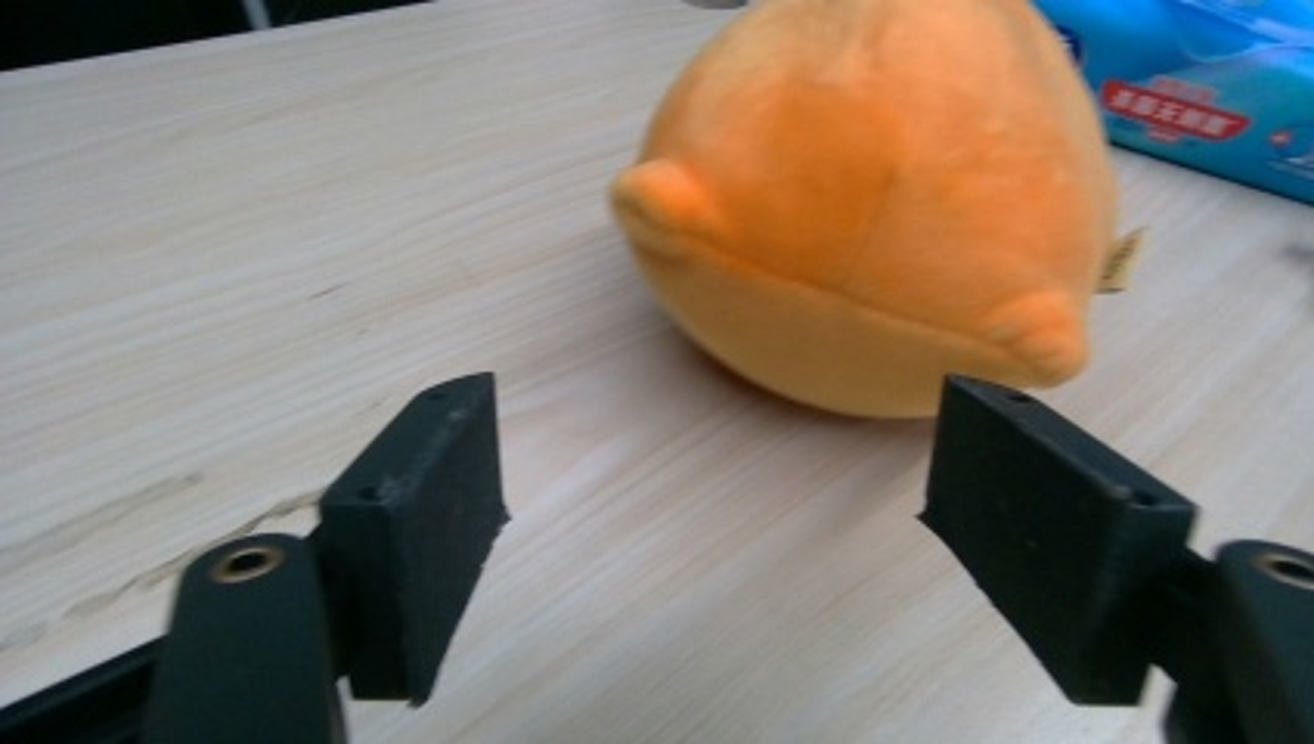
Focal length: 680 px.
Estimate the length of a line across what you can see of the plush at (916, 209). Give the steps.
Actual span ≈ 11.7 cm
Edge pixels: (615, 209), (1114, 209)
Span in the image = 1114 - 615 = 499 px
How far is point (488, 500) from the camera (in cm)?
9.4
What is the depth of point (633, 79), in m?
0.367
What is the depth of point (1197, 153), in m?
0.317
